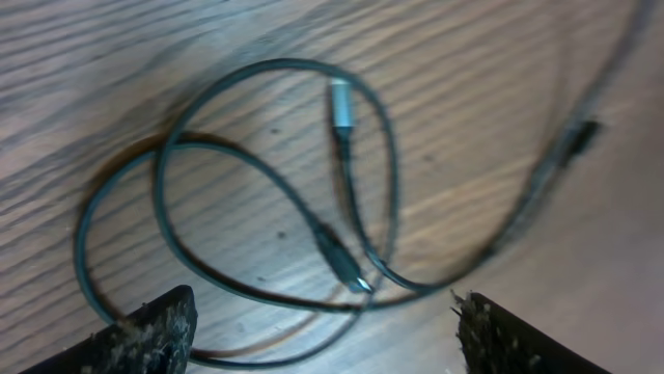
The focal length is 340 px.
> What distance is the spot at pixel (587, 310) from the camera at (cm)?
28.6 centimetres
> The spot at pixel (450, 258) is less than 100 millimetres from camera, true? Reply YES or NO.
NO
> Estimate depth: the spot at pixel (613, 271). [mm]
284 millimetres
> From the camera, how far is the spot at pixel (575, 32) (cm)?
20.5 centimetres
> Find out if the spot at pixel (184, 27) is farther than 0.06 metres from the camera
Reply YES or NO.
YES
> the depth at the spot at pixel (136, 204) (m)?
0.151 metres
